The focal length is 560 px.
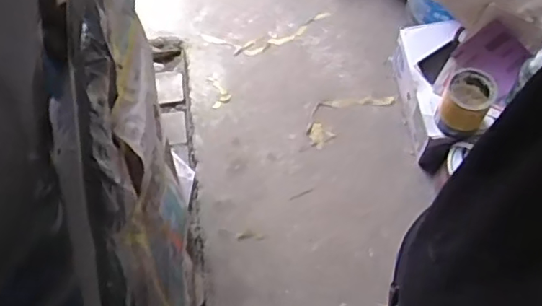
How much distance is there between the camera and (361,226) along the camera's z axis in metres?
1.497

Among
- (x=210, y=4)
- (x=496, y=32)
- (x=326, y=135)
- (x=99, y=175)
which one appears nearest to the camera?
(x=99, y=175)

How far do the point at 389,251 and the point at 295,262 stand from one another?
0.246m

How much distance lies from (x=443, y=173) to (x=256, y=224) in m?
0.530

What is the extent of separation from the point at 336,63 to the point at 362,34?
0.139 metres

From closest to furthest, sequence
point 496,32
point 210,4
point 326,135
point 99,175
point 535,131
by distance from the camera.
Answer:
point 535,131, point 99,175, point 496,32, point 326,135, point 210,4

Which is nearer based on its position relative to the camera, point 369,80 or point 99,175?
point 99,175

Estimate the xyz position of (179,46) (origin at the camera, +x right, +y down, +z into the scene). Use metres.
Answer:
(-0.281, -0.328, 1.731)

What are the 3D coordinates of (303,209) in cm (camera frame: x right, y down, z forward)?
(8.8, 15.2, 151.2)

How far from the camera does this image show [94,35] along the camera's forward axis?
28.39 inches

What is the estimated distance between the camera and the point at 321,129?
1.616 m

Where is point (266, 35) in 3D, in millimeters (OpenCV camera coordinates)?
(-15, -366, 1755)

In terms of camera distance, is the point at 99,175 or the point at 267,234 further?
the point at 267,234

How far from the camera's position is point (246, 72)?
168.6cm

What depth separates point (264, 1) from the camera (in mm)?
1803

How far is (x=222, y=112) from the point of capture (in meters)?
1.614

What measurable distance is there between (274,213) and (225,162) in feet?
0.661

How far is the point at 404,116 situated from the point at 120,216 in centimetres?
108.7

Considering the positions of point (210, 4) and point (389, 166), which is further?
point (210, 4)

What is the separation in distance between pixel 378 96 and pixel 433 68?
0.210 m

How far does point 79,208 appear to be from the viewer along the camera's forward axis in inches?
26.21

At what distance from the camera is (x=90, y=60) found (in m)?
0.695

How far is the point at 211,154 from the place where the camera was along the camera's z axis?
1565 mm
